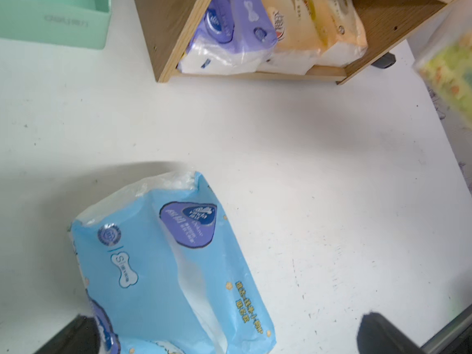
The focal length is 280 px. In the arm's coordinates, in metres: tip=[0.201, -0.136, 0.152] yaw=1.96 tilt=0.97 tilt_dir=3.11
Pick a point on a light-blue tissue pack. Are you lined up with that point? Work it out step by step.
Light-blue tissue pack: pixel (181, 315)
Where the gripper would land if lowered straight down: (152, 312)
Offset right in the picture ≈ 0.018 m
Offset up in the picture ≈ -0.002 m
Picture right, in the arm's axes = (cos(yaw), sin(yaw)) = (cos(1.96), sin(1.96)) = (-0.379, 0.925)
Picture up, in the arm's axes = (-sin(yaw), cos(yaw)) = (-0.925, -0.379)
Move = offset right × picture right + offset up × picture up = 0.018 × (-0.379, 0.925) + (-0.002) × (-0.925, -0.379) = (-0.005, 0.017) m
New position = tip + move = (0.201, -0.136) + (-0.005, 0.017) = (0.196, -0.119) m
Distance to move = √((-0.005)² + 0.017²) = 0.018 m
Lined up (within 0.02 m)? 0.018 < 0.02, so yes
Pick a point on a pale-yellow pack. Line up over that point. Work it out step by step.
Pale-yellow pack: pixel (294, 56)
Where the gripper would land if lowered straight down: (152, 312)
Offset right in the picture ≈ 0.141 m
Offset up in the picture ≈ 0.251 m
Picture right, in the arm's axes = (cos(yaw), sin(yaw)) = (cos(1.96), sin(1.96)) = (-0.379, 0.925)
Picture up, in the arm's axes = (-sin(yaw), cos(yaw)) = (-0.925, -0.379)
Move = offset right × picture right + offset up × picture up = 0.141 × (-0.379, 0.925) + 0.251 × (-0.925, -0.379) = (-0.286, 0.035) m
New position = tip + move = (0.201, -0.136) + (-0.286, 0.035) = (-0.085, -0.101) m
Distance to move = √((-0.286)² + 0.035²) = 0.288 m
Lined up already (within 0.02 m)? 0.288 ≥ 0.02, so no
